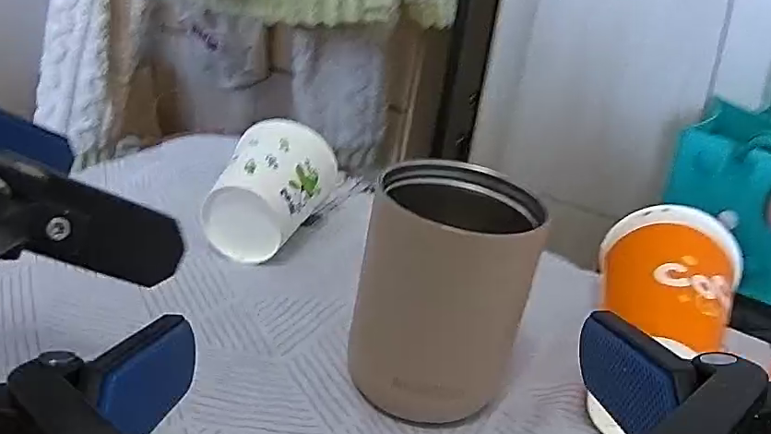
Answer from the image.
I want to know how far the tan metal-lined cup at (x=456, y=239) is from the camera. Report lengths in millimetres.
258mm

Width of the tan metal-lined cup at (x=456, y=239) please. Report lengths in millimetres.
70mm

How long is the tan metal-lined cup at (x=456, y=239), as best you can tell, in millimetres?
118mm

